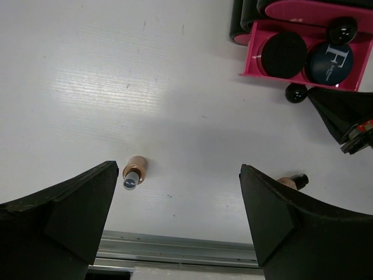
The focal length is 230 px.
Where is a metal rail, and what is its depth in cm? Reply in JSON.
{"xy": [174, 248], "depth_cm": 45.4}
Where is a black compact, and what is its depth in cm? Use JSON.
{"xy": [284, 54], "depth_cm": 30.7}
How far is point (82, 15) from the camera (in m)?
0.367
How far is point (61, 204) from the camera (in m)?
0.084
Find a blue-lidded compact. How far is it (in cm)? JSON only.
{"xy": [330, 63], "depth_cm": 31.6}
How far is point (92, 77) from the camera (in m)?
0.384
